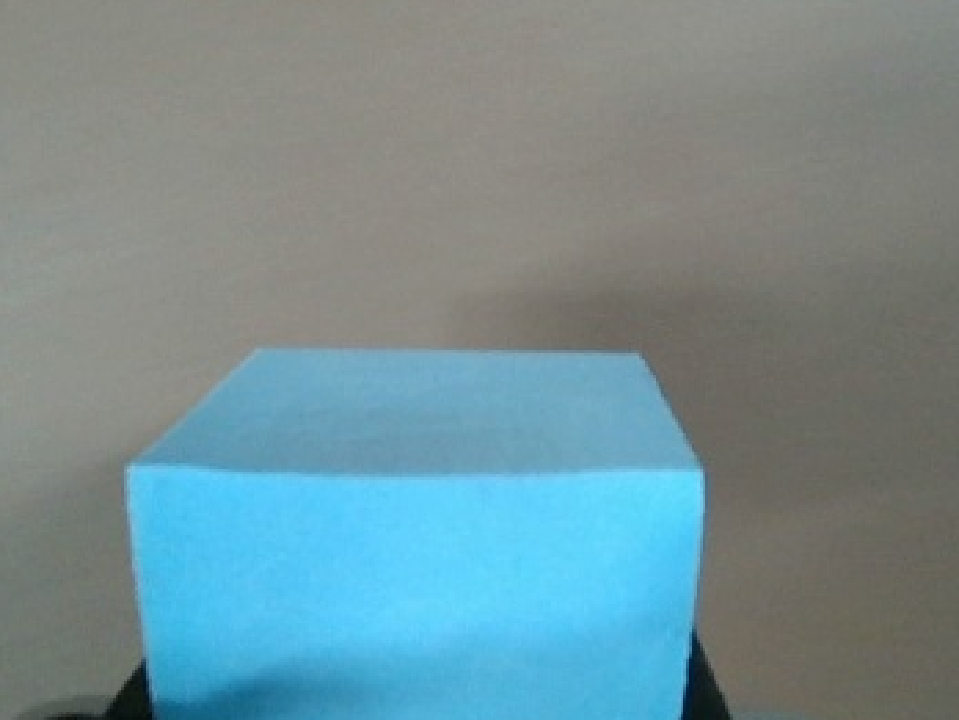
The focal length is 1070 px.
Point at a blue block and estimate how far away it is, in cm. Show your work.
Position in the image: (420, 561)
Edges: (147, 641), (687, 641)
Apparent size = 687 − 147 = 540 px
Actual size ≈ 5.7 cm
Depth = focal length × actual size / apparent size = 1070 × 5.7 / 540 = 11.3 cm
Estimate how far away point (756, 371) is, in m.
0.252
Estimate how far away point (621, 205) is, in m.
0.248
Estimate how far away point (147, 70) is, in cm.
24.2
